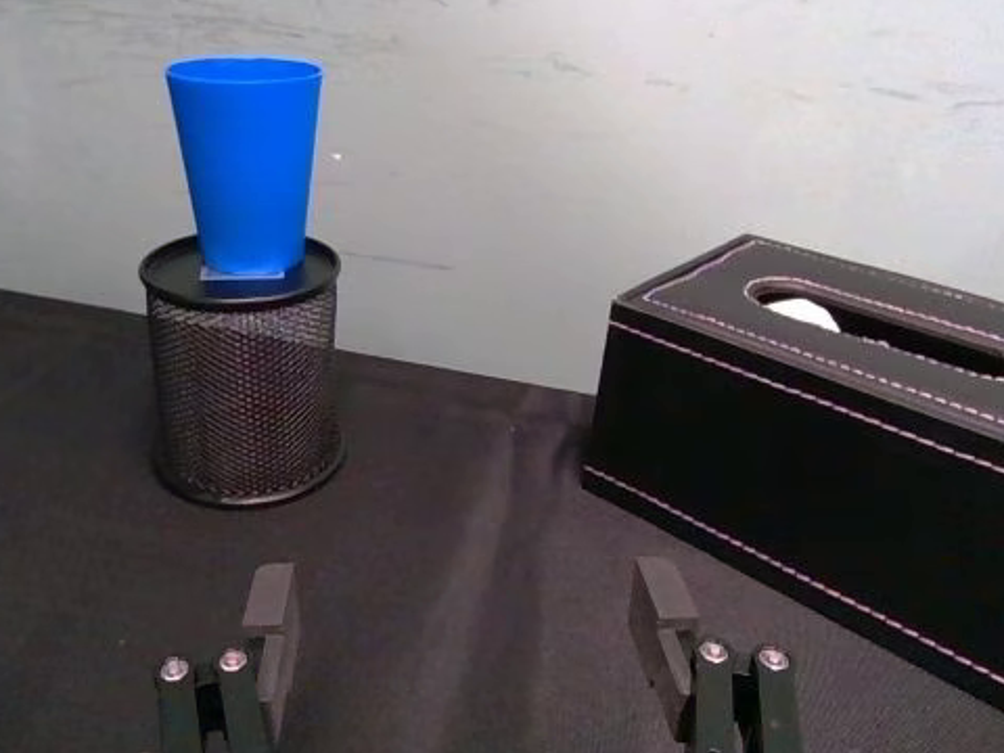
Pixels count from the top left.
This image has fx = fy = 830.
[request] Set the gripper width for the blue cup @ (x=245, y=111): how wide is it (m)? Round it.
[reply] 0.05 meters
